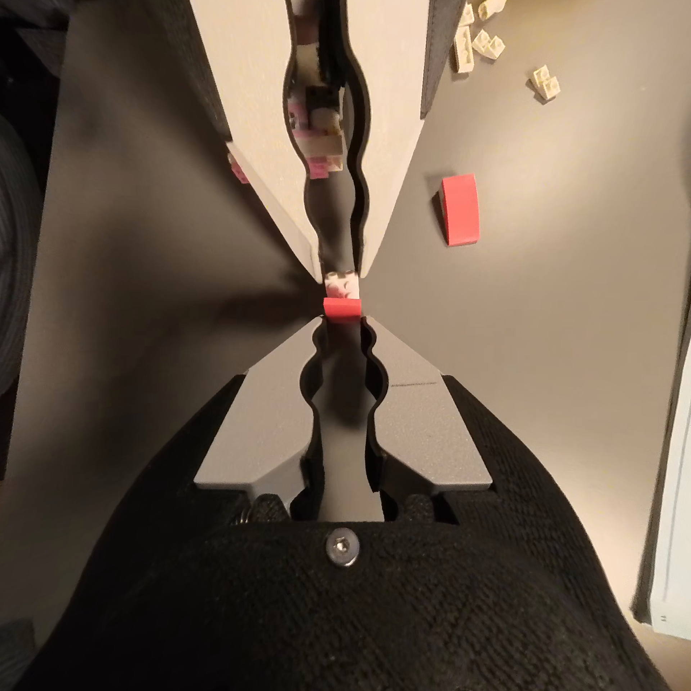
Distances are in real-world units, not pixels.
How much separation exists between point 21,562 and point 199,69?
24.4 centimetres

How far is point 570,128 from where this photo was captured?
15.8 cm

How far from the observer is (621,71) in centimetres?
15.8

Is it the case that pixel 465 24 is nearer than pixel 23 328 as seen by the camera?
Yes

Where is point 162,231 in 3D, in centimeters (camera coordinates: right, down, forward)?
(-10.5, -6.6, 16.7)

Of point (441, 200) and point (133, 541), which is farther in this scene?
point (441, 200)

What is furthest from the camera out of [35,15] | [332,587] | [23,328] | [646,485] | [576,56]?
[23,328]

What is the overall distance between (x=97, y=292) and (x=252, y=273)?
90 mm

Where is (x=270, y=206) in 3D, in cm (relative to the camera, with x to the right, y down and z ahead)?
(-2.9, -5.3, 11.1)

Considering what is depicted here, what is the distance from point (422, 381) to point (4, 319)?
0.326 metres

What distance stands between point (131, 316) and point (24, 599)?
0.157m

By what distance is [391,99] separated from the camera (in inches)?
3.75

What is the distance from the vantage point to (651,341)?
0.479 feet

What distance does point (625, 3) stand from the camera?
0.530 feet

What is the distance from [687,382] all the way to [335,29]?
21.2 centimetres

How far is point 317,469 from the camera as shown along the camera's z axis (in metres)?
0.147

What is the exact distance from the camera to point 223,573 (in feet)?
0.154

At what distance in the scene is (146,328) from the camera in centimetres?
16.2

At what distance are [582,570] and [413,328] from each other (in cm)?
11.4

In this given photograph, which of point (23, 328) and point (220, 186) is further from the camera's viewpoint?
point (23, 328)

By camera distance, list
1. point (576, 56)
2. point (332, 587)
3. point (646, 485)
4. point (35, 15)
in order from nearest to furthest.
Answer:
point (332, 587) < point (646, 485) < point (576, 56) < point (35, 15)

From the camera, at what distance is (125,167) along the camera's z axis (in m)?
0.171

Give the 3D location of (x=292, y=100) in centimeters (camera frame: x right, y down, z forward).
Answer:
(-2.6, -12.2, 14.4)
